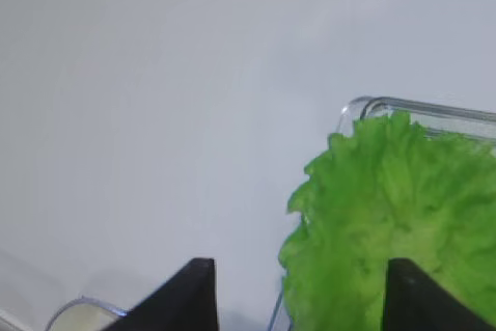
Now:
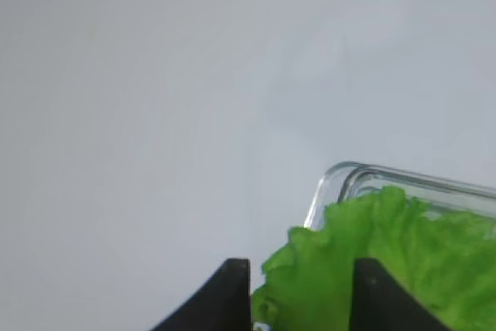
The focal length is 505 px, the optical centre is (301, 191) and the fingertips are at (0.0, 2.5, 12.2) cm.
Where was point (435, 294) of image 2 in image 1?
[431, 197]
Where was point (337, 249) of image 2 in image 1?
[362, 154]
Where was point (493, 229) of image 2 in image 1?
[476, 147]
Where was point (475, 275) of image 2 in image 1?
[462, 183]
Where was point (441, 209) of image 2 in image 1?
[437, 131]
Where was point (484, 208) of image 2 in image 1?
[469, 129]
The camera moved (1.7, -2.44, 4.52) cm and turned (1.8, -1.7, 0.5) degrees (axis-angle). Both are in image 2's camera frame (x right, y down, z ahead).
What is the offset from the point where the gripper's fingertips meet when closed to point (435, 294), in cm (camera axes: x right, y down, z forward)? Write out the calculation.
Match in image 1: (431, 197)
Lens distortion: small
Corrected for the turn = (431, 197) rotated by (-1.8, 1.7, -0.5) degrees = (447, 212)
Parallax in y = 212 - 294 = -82 px
Pixels from centre = 212 - 191 = 21 px
Depth = (focal length * move down - pixels from centre * move ahead) / parallax = (505 * (-2.44) - 21 * 4.52) / (-82) = (-1232.2 - 94.92) / (-82) = -1327.12 / (-82) = 16.2 cm
Right of the camera = (x - centre x) * depth / focal length = (435 - 301) * 16.2 / 505 = 4.3 cm
Down from the camera = (y - centre y) * depth / focal length = (294 - 191) * 16.2 / 505 = 3.3 cm
From the fingertips = (right, down, depth) - fingertips = (4.3, 3.3, 16.2) - (0.0, 2.5, 12.2) = (4.3, 0.8, 4.0) cm
Is that point where the fingertips would close? no
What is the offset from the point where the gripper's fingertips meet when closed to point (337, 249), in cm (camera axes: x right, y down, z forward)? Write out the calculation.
Match in image 1: (362, 154)
Lens distortion: small
Corrected for the turn = (362, 154) rotated by (-1.8, 1.7, -0.5) degrees = (377, 169)
Parallax in y = 169 - 249 = -80 px
Pixels from centre = 169 - 191 = -22 px
Depth = (focal length * move down - pixels from centre * move ahead) / parallax = (505 * (-2.44) - (-22) * 4.52) / (-80) = (-1232.2 - (-99.44)) / (-80) = -1132.76 / (-80) = 14.2 cm
Right of the camera = (x - centre x) * depth / focal length = (337 - 301) * 14.2 / 505 = 1.0 cm
Down from the camera = (y - centre y) * depth / focal length = (249 - 191) * 14.2 / 505 = 1.6 cm
From the fingertips = (right, down, depth) - fingertips = (1.0, 1.6, 14.2) - (0.0, 2.5, 12.2) = (1.0, -0.9, 2.0) cm
Is that point where the fingertips would close? no
